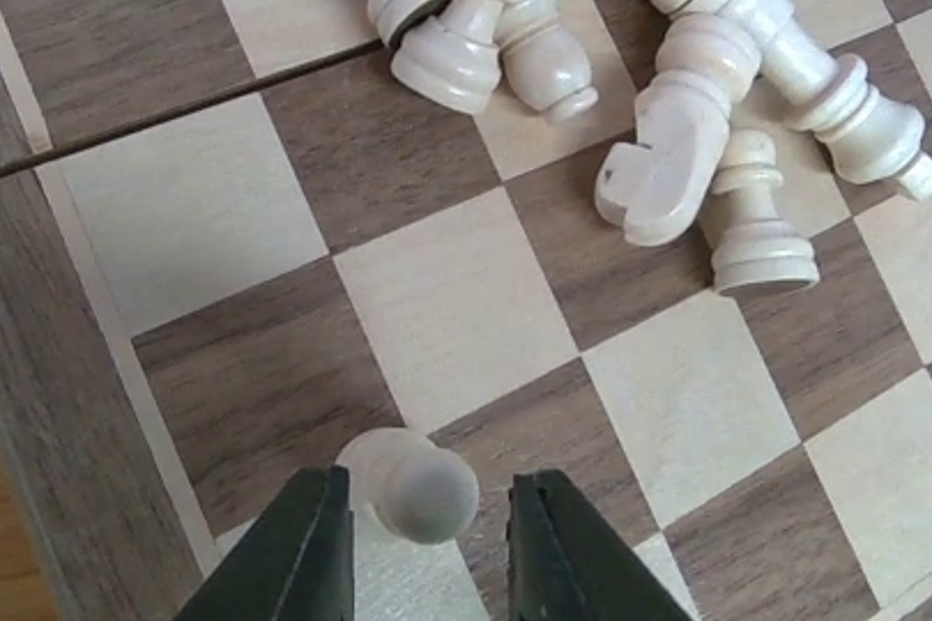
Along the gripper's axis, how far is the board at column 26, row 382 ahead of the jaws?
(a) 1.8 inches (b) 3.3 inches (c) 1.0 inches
c
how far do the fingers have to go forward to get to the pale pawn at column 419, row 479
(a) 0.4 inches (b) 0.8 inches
a
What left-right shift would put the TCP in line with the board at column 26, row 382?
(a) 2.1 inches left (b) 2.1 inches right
a
